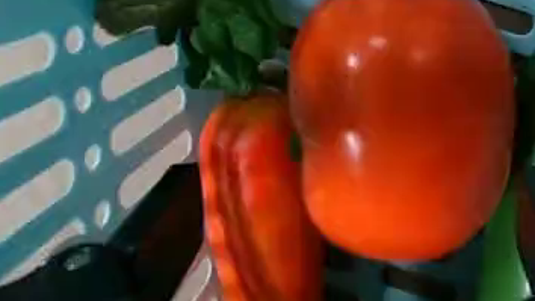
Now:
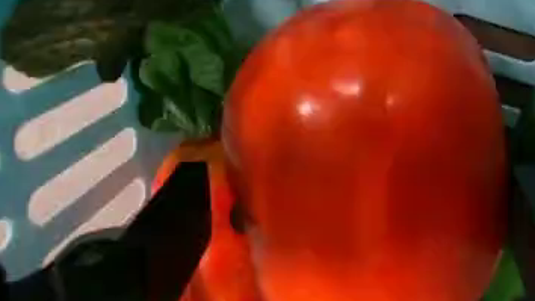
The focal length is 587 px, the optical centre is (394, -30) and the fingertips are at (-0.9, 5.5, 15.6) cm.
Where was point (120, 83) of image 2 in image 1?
[172, 48]
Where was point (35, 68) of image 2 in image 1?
[115, 27]
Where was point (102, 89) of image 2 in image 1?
[159, 52]
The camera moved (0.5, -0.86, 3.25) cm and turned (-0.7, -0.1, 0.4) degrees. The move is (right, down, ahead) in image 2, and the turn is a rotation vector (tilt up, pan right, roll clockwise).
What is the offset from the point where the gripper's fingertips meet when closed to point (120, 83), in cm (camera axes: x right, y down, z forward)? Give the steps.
Match in image 1: (172, 48)
Lens distortion: small
With the camera's turn undone = (172, 48) rotated by (0.7, 0.1, -0.4) degrees = (174, 42)
Disparity in x = 174 - 120 = 54 px
Pixels from centre = 174 - 394 = -220 px
Depth = (focal length * move right - pixels from centre * move ahead) / disparity = (587 * 0.5 - (-220) * 3.25) / 54 = (293.5 - (-715)) / 54 = 1008.5 / 54 = 18.7 cm
Right of the camera = (x - centre x) * depth / focal length = (120 - 394) * 18.7 / 587 = -8.7 cm
Down from the camera = (y - centre y) * depth / focal length = (83 - (-30)) * 18.7 / 587 = 3.6 cm
From the fingertips = (right, down, depth) - fingertips = (-8.7, 3.6, 18.7) - (-0.9, 5.5, 15.6) = (-7.8, -1.9, 3.1) cm
Between the fingers? no
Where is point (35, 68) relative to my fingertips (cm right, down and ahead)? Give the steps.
Match in image 1: (115, 27)
Lens distortion: small
With the camera's turn undone = (115, 27) rotated by (0.7, 0.1, -0.4) degrees = (117, 22)
Disparity in x = 117 - 35 = 82 px
Pixels from centre = 117 - 394 = -277 px
Depth = (focal length * move right - pixels from centre * move ahead) / disparity = (587 * 0.5 - (-277) * 3.25) / 82 = (293.5 - (-900.25)) / 82 = 1193.75 / 82 = 14.6 cm
Right of the camera = (x - centre x) * depth / focal length = (35 - 394) * 14.6 / 587 = -8.9 cm
Down from the camera = (y - centre y) * depth / focal length = (68 - (-30)) * 14.6 / 587 = 2.4 cm
From the fingertips = (right, down, depth) - fingertips = (-8.9, 2.4, 14.6) - (-0.9, 5.5, 15.6) = (-8.0, -3.1, -1.0) cm
Between the fingers? no
